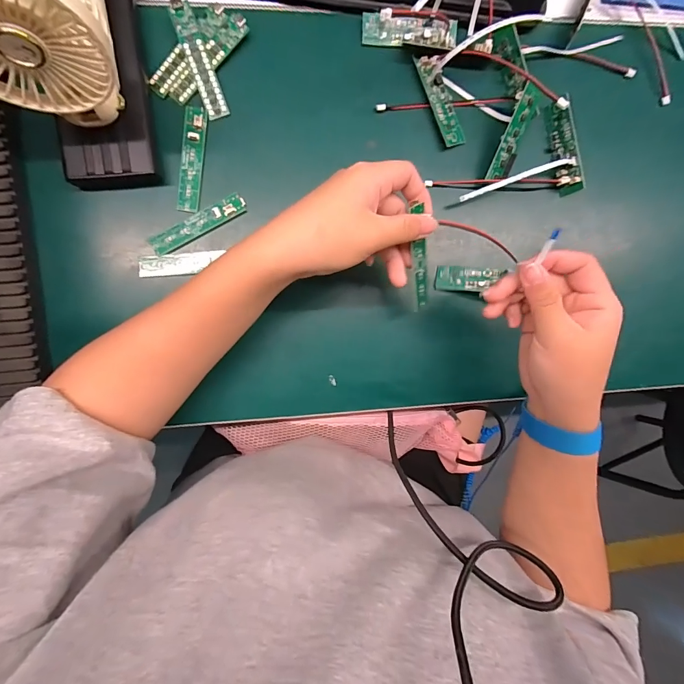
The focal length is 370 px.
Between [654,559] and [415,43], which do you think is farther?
[654,559]

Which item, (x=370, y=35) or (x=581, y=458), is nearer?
(x=581, y=458)

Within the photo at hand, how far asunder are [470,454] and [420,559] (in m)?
0.218

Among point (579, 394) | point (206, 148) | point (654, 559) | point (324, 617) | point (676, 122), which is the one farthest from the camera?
point (654, 559)

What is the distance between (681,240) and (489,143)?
0.214m

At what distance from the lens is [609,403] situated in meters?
1.215

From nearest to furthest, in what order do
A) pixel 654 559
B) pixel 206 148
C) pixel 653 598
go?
pixel 206 148 → pixel 654 559 → pixel 653 598

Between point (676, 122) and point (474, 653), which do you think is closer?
point (474, 653)

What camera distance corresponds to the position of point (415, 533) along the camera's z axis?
283 millimetres

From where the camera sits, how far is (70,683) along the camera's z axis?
0.430 feet

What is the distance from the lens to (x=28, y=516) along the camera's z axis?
178 mm

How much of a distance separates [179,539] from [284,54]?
37.1 cm

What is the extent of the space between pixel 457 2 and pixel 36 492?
46.5 centimetres

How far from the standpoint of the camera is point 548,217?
0.349 meters

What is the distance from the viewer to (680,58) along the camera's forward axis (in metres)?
0.351

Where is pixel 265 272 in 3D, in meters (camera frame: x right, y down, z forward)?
(-0.046, -0.042, 0.223)

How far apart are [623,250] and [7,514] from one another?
0.495m

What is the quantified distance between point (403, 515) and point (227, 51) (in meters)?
0.410

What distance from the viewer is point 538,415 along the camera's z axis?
276mm

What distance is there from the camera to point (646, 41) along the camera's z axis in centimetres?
34.1

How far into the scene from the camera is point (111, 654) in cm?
14.5

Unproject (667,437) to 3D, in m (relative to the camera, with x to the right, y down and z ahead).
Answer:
(0.629, 0.185, 0.711)

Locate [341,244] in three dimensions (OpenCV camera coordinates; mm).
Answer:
(0, -60, 226)
